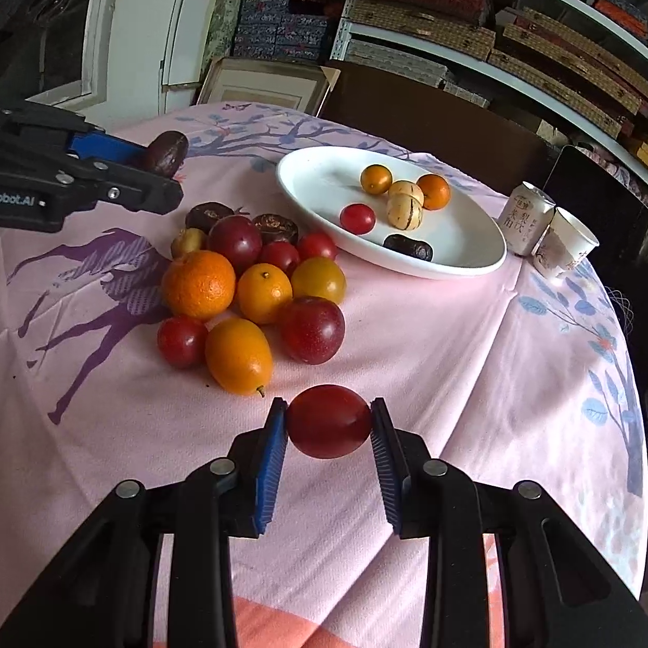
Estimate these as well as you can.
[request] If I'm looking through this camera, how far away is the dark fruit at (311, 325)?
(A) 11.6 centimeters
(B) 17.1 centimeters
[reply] (B)
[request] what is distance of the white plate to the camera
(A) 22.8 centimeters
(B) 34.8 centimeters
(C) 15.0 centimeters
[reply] (B)
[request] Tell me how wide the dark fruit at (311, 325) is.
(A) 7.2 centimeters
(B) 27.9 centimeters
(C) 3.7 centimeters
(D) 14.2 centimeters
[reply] (C)
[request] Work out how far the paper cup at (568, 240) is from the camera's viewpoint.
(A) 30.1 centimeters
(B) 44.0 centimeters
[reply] (A)
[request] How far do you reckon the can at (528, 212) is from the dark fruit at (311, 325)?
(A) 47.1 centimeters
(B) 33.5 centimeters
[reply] (B)
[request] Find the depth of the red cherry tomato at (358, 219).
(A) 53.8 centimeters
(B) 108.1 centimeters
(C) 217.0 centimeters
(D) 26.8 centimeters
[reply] (D)
